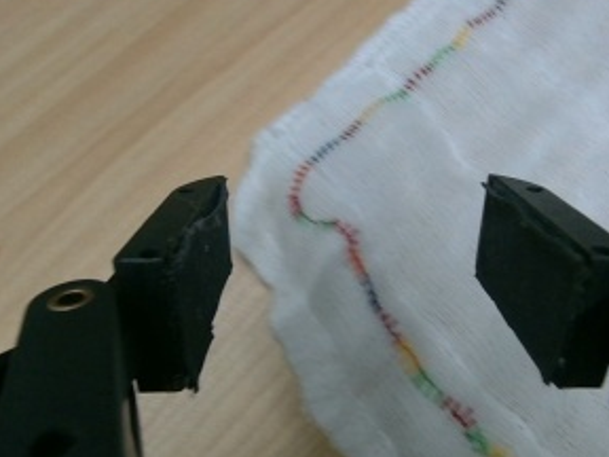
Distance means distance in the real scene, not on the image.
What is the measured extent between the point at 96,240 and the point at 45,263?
2.0 cm

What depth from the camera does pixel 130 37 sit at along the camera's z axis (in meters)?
0.213

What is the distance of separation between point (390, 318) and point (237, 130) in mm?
94

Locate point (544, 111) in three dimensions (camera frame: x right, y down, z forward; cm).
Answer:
(8.8, -4.3, 16.4)

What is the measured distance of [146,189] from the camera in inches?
7.00

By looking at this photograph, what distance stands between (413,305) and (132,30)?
177 mm

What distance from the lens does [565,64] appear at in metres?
0.170

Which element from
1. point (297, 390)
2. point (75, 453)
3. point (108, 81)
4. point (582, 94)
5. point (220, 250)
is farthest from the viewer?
point (108, 81)

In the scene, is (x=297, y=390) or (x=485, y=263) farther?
(x=297, y=390)

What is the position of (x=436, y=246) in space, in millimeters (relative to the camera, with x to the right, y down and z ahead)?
(44, 6, 150)

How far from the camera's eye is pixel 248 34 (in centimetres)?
20.1

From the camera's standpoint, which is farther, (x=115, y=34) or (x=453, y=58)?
(x=115, y=34)

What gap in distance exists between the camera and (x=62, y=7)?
0.228 meters

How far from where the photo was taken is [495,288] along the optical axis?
10.2 cm

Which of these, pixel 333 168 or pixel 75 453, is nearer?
pixel 75 453

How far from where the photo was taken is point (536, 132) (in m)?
0.161

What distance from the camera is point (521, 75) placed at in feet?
0.562

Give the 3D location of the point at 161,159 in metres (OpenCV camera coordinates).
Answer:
(-0.056, -0.027, 0.182)

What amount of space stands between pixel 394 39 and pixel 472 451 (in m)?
0.154

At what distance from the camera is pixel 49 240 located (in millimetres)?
176

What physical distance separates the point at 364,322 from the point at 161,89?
130 mm

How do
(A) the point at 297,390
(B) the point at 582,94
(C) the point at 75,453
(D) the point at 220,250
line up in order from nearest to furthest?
(C) the point at 75,453, (D) the point at 220,250, (A) the point at 297,390, (B) the point at 582,94

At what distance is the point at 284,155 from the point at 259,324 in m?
0.064
